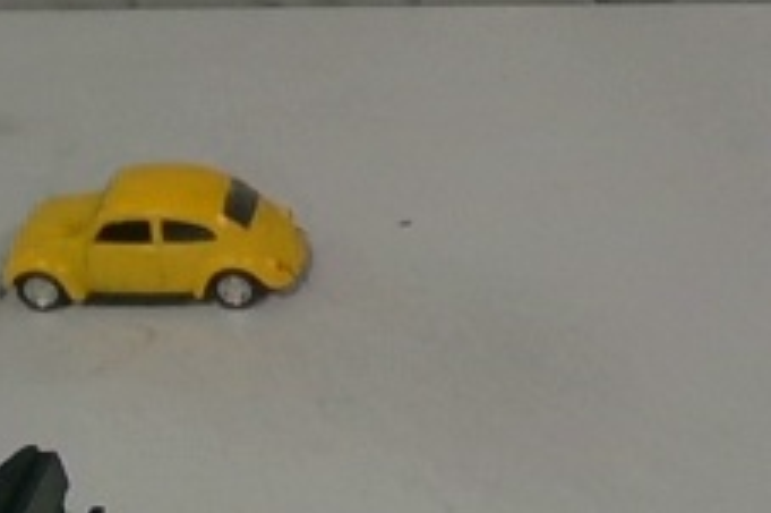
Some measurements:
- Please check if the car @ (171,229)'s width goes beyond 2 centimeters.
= yep
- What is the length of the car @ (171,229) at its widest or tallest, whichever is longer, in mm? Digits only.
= 111
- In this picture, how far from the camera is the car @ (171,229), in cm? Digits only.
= 49.7
